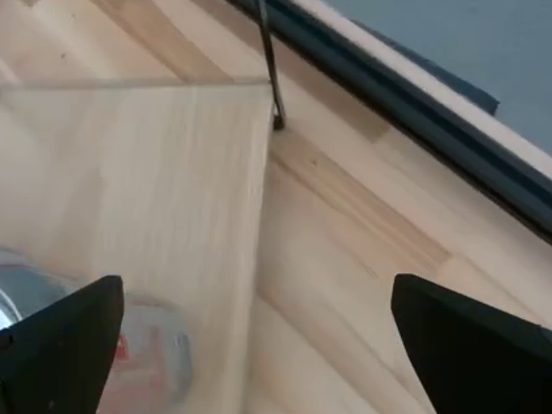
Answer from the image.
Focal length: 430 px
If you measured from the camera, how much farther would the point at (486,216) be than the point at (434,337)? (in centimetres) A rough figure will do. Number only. 16
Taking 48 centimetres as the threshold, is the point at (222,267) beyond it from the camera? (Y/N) N
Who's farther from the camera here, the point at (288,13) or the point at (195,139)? point at (288,13)
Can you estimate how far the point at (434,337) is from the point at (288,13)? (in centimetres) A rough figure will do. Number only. 25
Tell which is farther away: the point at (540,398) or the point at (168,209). point at (168,209)
